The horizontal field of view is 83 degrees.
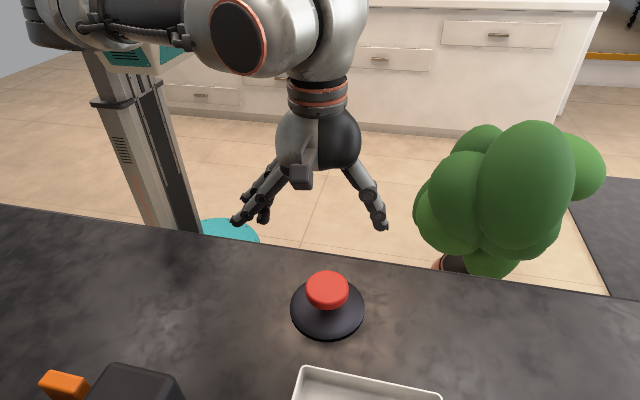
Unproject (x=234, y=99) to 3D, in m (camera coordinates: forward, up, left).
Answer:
(2.993, 0.823, 0.700)

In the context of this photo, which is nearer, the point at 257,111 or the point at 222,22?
the point at 222,22

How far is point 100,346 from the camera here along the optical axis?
0.544m

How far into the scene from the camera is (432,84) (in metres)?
2.579

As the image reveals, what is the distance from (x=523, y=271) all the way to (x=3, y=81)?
207.84 inches

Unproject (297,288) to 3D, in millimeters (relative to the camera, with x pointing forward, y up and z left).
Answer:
(622, -151, 38)

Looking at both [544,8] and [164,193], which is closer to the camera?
[164,193]

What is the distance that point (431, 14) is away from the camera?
7.619ft

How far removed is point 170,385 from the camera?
410 millimetres

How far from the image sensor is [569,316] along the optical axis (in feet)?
1.863

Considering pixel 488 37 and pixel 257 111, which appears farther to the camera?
pixel 257 111

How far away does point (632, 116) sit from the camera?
3.026 m

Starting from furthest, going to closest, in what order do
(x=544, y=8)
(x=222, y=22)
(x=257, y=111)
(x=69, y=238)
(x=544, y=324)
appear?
(x=257, y=111), (x=544, y=8), (x=69, y=238), (x=544, y=324), (x=222, y=22)

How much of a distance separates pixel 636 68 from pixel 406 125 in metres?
2.455

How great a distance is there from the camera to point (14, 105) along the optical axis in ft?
11.426

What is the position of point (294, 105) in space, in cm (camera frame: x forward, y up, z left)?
(34.8, 9.0, 2.4)

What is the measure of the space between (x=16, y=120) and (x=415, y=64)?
3.405 m

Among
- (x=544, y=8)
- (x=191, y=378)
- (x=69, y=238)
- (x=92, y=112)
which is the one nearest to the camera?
(x=191, y=378)

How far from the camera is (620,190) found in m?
2.207

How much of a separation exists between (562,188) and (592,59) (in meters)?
3.458

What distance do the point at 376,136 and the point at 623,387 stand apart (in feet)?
8.113

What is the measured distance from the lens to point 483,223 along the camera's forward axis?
3.408 feet

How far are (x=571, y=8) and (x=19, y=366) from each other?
2.815 meters
